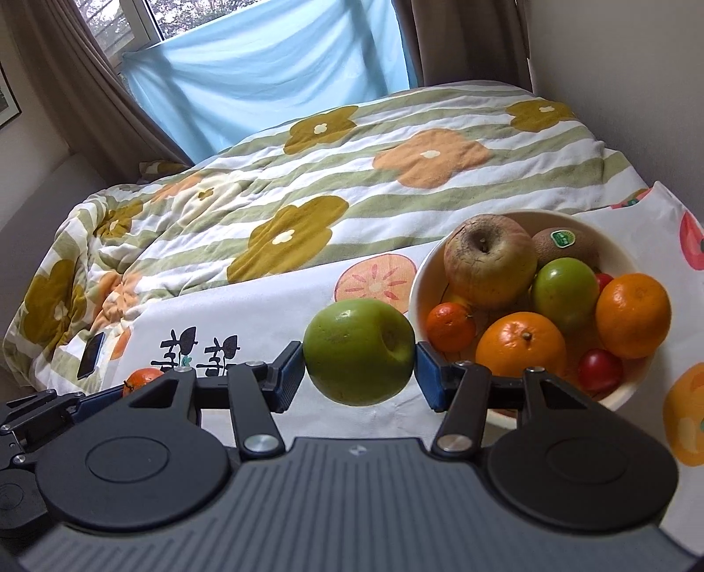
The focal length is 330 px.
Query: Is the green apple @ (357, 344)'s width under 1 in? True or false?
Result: false
